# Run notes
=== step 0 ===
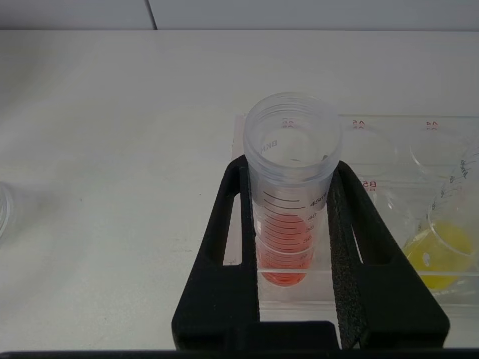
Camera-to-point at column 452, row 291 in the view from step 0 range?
Roughly 181 mm

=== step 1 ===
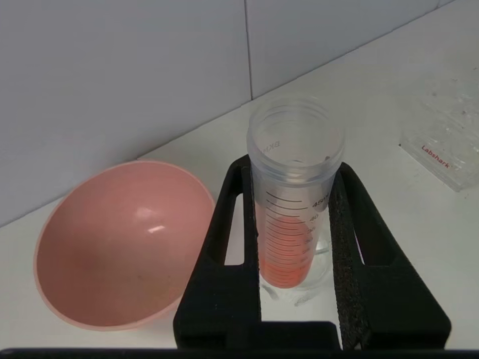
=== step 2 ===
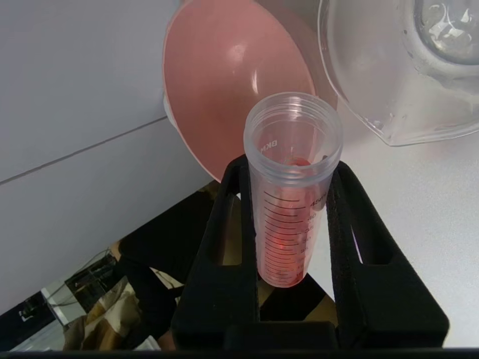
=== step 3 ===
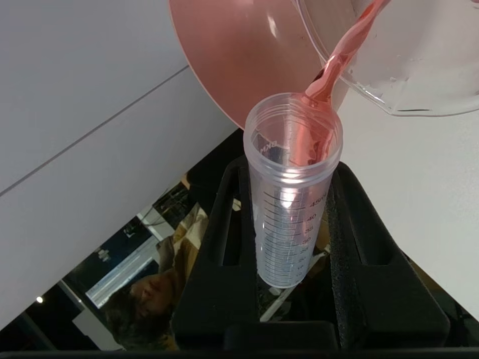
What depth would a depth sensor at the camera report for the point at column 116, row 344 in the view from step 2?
Roughly 1059 mm

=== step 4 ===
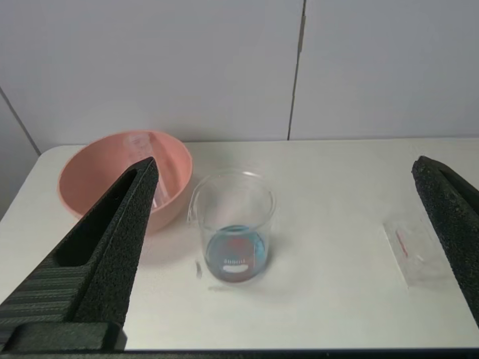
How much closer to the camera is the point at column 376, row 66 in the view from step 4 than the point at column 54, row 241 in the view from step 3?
74 mm

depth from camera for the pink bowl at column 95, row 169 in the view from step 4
Roughly 423 mm

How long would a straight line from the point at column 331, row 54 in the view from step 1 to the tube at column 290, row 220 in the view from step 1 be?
Roughly 432 mm

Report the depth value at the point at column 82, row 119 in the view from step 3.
Roughly 361 mm

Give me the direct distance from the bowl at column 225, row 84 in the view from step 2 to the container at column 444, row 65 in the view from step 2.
Roughly 174 mm

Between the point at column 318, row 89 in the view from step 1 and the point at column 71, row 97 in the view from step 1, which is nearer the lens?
The point at column 71, row 97 in the view from step 1

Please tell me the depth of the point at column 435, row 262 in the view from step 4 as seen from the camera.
Roughly 368 mm

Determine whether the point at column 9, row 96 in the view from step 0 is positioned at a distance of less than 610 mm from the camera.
Yes

